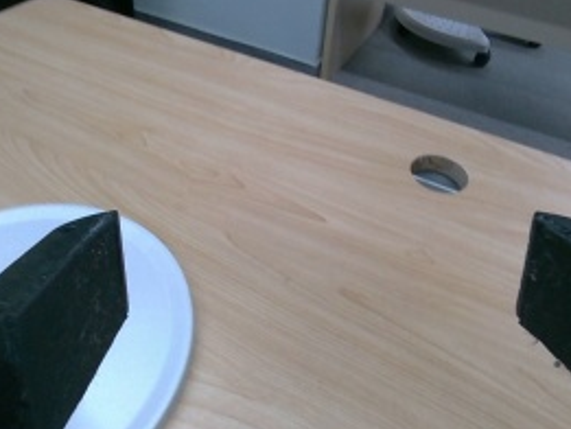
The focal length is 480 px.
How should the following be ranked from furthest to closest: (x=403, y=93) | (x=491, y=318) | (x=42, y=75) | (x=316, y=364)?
(x=403, y=93) > (x=42, y=75) > (x=491, y=318) > (x=316, y=364)

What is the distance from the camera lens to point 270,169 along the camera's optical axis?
1.313 feet

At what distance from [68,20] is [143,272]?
0.416 metres

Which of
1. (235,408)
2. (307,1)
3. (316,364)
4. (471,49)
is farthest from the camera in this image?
(471,49)

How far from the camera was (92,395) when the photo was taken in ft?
0.824

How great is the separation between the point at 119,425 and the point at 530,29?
4.483 feet

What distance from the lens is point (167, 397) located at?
0.821 ft

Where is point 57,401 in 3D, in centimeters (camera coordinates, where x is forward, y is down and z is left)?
(7.1, 2.8, 3.4)

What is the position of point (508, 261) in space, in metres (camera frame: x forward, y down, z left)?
(0.348, 0.034, -0.162)

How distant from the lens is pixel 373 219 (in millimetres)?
368

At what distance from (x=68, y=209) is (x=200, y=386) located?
16.5cm

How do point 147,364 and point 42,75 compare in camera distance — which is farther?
point 42,75

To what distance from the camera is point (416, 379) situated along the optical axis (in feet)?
0.918

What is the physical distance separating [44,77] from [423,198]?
38.9 centimetres

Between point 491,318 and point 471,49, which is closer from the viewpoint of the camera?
point 491,318

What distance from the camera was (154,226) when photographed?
34.8 centimetres

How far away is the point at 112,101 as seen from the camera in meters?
0.455

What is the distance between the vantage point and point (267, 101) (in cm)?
47.2

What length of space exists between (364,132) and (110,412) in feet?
1.037

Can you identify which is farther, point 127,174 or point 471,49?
point 471,49

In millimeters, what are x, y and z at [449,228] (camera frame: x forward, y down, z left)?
(367, 11, -126)

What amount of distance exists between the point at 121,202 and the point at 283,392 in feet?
0.626

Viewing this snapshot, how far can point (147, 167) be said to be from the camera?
39.3 cm
